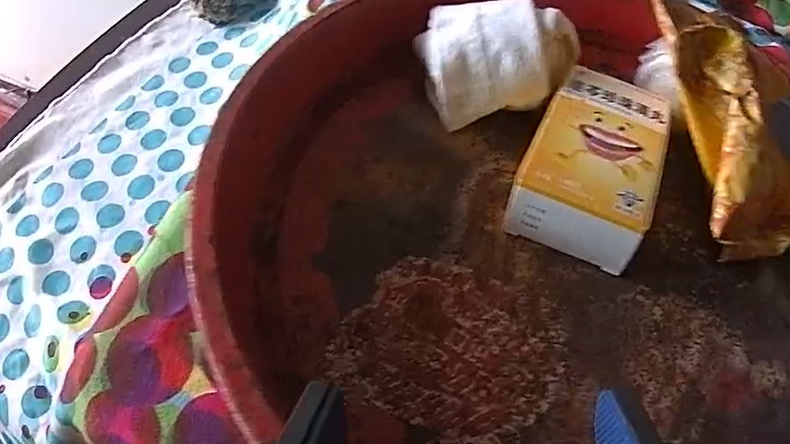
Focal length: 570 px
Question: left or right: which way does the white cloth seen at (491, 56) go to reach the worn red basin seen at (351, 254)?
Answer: left

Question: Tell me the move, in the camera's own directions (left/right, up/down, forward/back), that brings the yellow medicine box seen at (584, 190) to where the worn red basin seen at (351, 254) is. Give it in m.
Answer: left by 0.086, down by 0.023, forward by 0.006

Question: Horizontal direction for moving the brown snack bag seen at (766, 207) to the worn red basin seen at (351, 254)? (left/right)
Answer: left

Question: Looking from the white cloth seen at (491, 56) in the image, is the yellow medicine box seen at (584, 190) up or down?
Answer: down

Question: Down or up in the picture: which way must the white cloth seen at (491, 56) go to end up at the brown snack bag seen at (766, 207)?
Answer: down

